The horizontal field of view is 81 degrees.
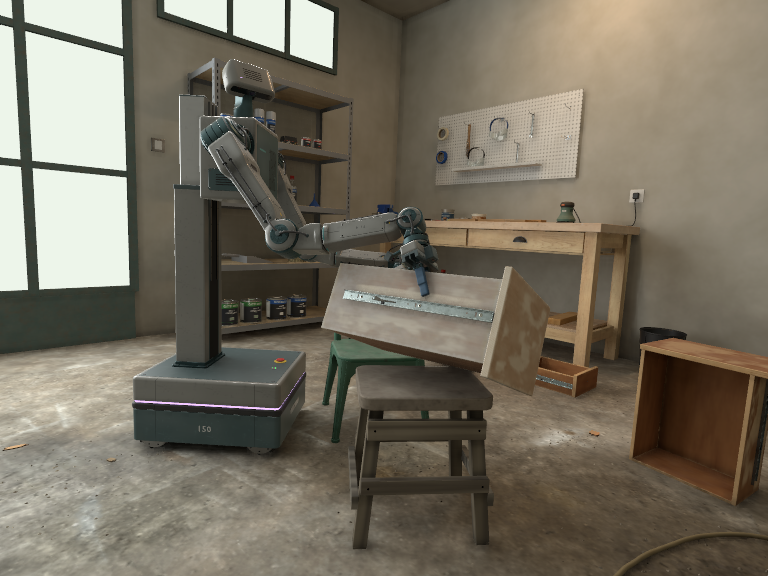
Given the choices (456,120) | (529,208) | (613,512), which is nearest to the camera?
(613,512)

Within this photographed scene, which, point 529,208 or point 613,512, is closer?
point 613,512

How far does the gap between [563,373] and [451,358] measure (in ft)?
5.644

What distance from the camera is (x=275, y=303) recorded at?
10.912ft

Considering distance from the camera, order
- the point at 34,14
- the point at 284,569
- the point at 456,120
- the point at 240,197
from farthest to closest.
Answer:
the point at 456,120
the point at 34,14
the point at 240,197
the point at 284,569

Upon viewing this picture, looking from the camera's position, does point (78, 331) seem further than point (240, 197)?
Yes

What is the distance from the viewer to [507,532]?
1.214m

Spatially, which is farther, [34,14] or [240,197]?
[34,14]

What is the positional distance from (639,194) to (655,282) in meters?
0.574

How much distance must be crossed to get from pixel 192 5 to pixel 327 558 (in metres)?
3.439

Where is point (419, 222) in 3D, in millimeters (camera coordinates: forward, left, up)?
(1174, -92, 170)

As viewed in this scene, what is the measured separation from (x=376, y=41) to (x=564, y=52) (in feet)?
5.759

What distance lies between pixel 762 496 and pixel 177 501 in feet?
5.902

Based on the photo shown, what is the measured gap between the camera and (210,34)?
10.399 feet

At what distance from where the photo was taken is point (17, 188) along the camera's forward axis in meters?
2.560

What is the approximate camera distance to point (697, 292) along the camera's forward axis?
8.956 ft

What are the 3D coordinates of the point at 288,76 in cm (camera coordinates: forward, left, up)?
(362.0, 76.3, 169.0)

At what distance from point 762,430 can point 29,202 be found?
3534 millimetres

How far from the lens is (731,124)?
8.422 ft

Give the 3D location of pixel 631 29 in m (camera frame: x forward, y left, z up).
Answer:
(2.913, -1.592, 1.663)

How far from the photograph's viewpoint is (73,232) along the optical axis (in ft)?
9.068

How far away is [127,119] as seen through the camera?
9.387ft

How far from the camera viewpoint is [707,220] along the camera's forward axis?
105.27 inches
